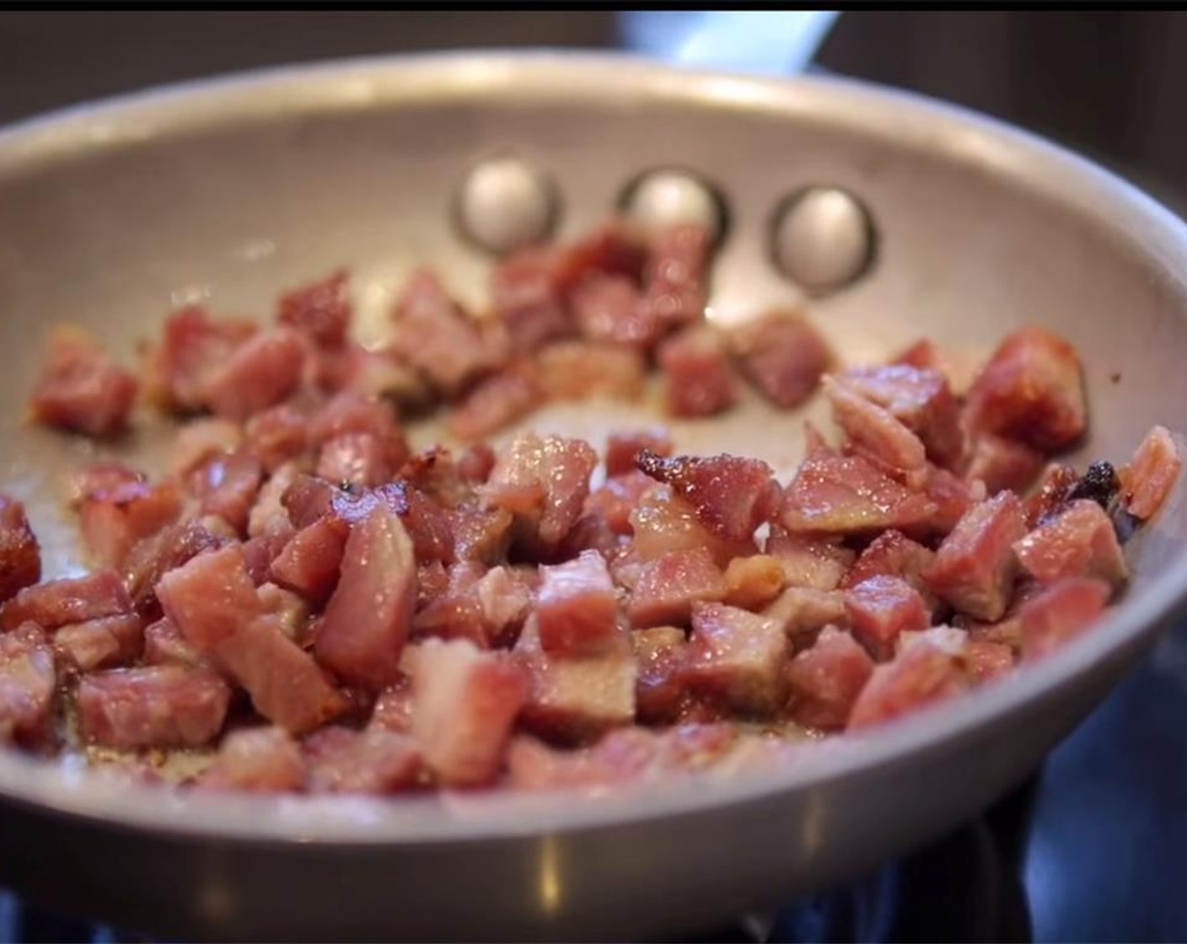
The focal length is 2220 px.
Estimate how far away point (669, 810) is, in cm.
19.9
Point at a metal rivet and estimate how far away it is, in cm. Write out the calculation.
Location: (674, 202)
Edges: (625, 191), (724, 212)
Apparent span = sqrt((724 - 625)^2 + (212 - 191)^2) = 101 px
Physical span: about 1.6 cm
Depth = focal length * physical span / apparent span = 2220 * 1.6 / 101 = 35.2 cm
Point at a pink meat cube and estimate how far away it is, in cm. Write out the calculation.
Location: (369, 602)
Edges: (355, 683), (386, 507)
Apparent span = sqrt((386 - 355)^2 + (683 - 507)^2) = 179 px
Physical span: about 2.0 cm
Depth = focal length * physical span / apparent span = 2220 * 2.0 / 179 = 24.8 cm
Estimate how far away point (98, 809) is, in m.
0.203
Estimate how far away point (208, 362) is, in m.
0.326
